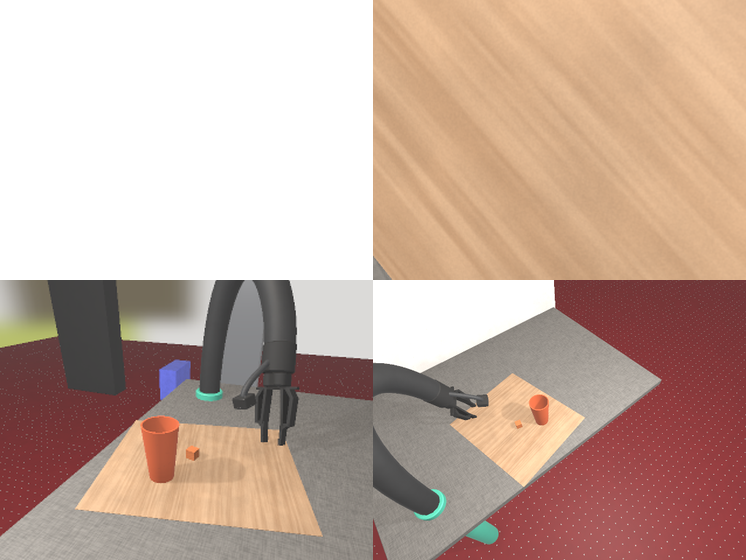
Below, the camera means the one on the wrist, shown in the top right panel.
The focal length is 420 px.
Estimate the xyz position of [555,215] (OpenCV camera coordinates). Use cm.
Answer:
(-0.1, 2.1, 11.5)

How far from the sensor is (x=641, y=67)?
102 millimetres

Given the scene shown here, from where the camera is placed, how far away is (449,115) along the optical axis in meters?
0.121

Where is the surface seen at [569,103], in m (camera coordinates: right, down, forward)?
(0.003, -0.010, 0.109)

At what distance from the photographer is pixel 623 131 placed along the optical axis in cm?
10.6

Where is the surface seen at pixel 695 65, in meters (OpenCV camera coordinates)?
(0.032, -0.018, 0.098)

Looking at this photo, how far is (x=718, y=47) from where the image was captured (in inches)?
3.79

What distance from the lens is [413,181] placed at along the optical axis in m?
0.128

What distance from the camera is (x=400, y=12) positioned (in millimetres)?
121

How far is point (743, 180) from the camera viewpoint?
0.325 ft

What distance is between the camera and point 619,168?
0.108 m

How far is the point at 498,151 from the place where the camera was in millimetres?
118
